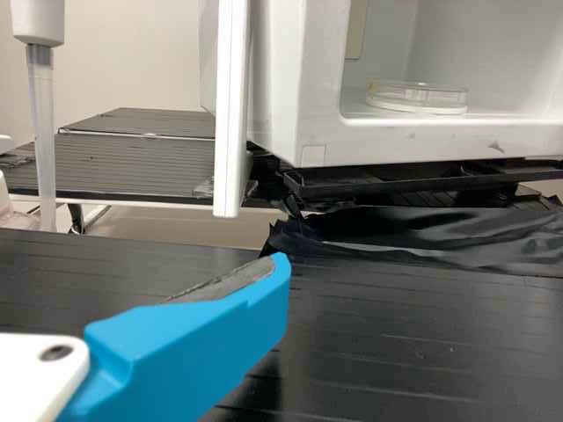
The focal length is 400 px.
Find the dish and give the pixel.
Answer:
(419,98)

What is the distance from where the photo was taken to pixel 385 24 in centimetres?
54.7

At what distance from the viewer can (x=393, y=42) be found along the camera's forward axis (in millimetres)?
556
